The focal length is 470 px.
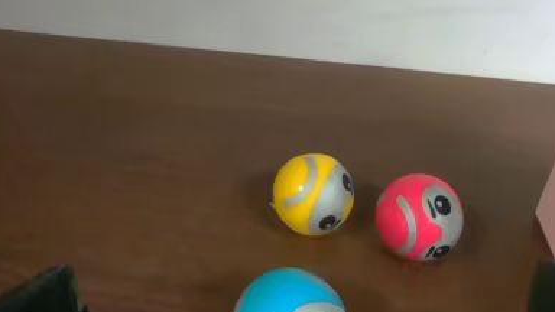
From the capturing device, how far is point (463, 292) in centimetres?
31.1

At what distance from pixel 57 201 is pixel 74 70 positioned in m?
0.267

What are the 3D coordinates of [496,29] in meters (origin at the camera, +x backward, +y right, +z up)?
(-0.571, 0.281, 0.162)

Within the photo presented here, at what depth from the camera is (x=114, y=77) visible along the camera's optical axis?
1.914ft

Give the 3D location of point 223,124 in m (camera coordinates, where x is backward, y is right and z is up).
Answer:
(-0.489, -0.055, 0.033)

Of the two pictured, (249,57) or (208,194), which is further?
(249,57)

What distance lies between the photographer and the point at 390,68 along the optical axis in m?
0.620

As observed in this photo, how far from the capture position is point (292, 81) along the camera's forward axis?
57.9 cm

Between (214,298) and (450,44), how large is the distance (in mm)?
455

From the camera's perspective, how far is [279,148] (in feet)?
1.494

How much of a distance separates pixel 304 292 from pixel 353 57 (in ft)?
1.483

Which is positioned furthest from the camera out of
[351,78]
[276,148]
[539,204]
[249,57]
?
[249,57]

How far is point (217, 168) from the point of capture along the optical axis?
0.425 m

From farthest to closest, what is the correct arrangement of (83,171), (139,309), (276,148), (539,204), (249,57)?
(249,57) → (276,148) → (83,171) → (539,204) → (139,309)

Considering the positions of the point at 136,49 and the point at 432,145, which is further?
the point at 136,49

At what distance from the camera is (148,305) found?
1.001 feet

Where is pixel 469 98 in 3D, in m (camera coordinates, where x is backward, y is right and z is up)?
(-0.548, 0.232, 0.069)

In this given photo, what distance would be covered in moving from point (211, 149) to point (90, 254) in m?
0.151

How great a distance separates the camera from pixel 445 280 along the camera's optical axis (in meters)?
0.319

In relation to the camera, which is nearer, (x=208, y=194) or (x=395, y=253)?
(x=395, y=253)

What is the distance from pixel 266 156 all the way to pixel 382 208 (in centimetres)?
14.7

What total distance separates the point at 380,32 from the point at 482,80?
0.147 meters

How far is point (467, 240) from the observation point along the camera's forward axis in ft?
1.151
